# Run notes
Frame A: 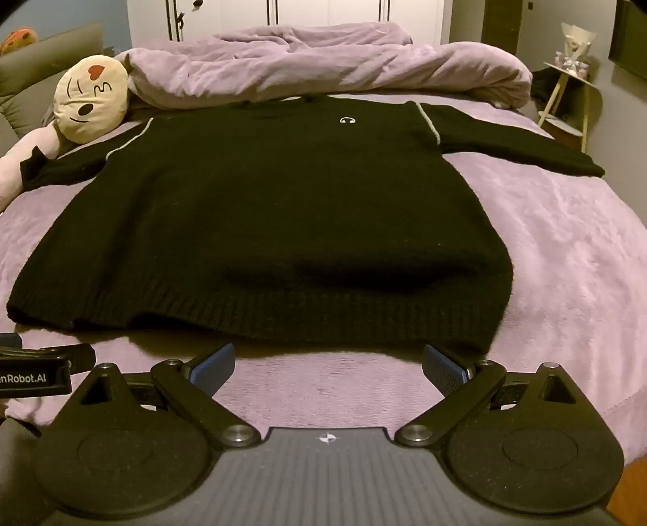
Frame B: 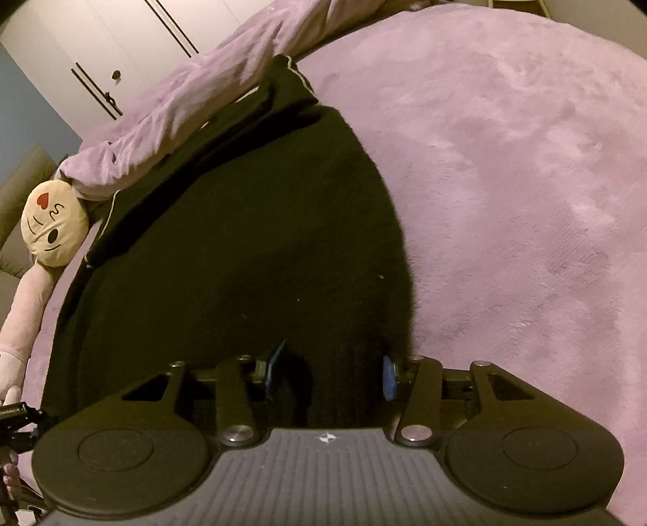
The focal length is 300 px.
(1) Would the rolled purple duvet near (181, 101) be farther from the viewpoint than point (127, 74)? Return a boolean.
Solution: false
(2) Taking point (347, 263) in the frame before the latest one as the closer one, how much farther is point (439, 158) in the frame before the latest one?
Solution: approx. 13.9 cm
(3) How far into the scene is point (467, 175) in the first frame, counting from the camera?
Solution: approx. 36.2 cm
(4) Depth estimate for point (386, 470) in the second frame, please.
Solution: approx. 4.6 cm
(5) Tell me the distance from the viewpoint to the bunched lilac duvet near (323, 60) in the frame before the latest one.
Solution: approx. 61.1 cm
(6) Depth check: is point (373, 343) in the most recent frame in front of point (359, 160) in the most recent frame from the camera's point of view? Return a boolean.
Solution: true
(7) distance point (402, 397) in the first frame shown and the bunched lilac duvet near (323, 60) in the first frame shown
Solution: approx. 74.2 cm
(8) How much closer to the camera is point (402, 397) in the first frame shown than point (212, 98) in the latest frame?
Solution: 39.0 cm
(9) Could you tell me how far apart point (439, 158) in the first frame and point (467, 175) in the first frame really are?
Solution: approx. 4.9 cm
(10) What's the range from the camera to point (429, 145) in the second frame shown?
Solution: approx. 18.7 cm
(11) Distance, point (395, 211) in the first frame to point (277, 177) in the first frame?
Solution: approx. 13.4 cm
